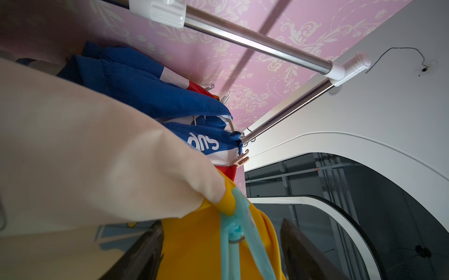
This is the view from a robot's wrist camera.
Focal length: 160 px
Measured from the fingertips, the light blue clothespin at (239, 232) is 1.1 cm away.
